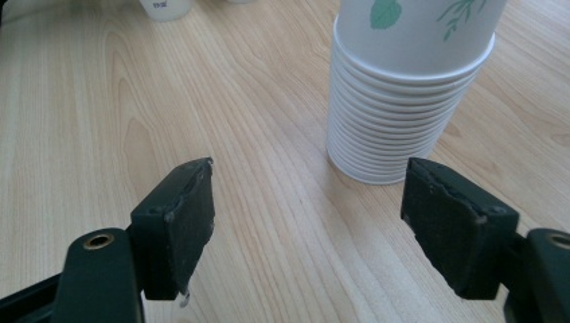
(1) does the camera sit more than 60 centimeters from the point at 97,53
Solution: no
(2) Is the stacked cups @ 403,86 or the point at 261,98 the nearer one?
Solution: the stacked cups @ 403,86
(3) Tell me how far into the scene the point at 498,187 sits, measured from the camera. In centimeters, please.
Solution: 19.1 centimeters
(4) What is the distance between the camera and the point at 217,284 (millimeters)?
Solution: 175 millimeters
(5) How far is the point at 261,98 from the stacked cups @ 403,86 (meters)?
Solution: 0.147 meters
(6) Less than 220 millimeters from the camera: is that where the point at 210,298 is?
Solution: yes
